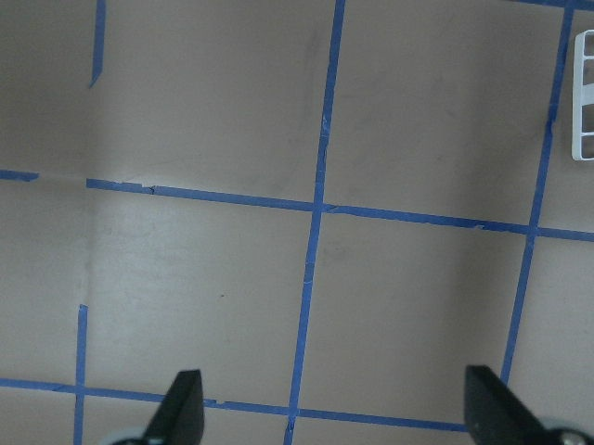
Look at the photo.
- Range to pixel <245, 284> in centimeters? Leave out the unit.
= 47.9
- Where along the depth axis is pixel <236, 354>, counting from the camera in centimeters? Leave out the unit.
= 48.9
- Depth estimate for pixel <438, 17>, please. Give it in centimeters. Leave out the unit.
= 44.2
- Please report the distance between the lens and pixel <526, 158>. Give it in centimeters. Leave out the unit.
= 46.2
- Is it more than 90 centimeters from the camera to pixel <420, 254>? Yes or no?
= No
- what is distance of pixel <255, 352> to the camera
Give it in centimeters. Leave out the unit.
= 48.9
